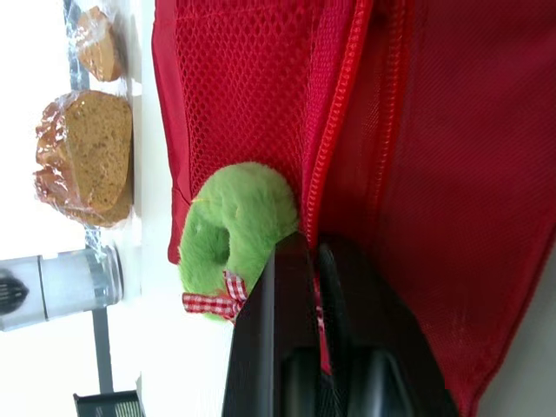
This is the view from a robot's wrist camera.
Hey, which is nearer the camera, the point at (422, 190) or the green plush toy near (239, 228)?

The point at (422, 190).

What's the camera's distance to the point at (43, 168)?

About 300 mm.

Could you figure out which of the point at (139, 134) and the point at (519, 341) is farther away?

The point at (139, 134).

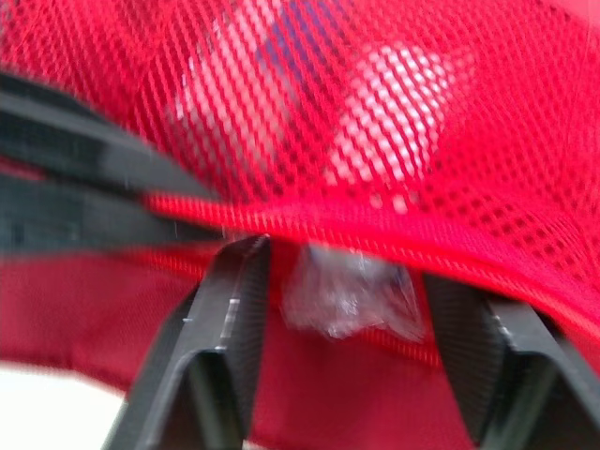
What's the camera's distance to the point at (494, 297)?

About 65 mm.

